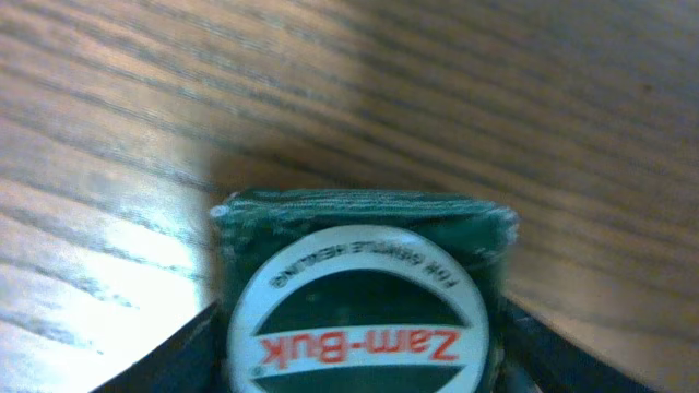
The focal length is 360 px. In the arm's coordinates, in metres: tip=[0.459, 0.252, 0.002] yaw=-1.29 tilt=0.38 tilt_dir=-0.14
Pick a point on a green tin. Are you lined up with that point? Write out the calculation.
Green tin: pixel (360, 295)
Spot straight below the gripper: (345, 325)
Gap right in the image: about 0.000 m
Gap up in the image: about 0.018 m
Image right, in the arm's axes = (cos(yaw), sin(yaw)) = (cos(-1.29), sin(-1.29)) = (0.277, -0.961)
Image up, in the arm's axes = (-sin(yaw), cos(yaw)) = (0.961, 0.277)
Move = gap right * image right + gap up * image up = 0.000 * (0.277, -0.961) + 0.018 * (0.961, 0.277) = (0.017, 0.005) m
Goal = tip + move = (0.459, 0.252) + (0.017, 0.005) = (0.476, 0.257) m
Length of the move = sqrt(0.017^2 + 0.005^2) = 0.018 m
Lined up (within 0.02 m)? 0.018 < 0.02, so yes
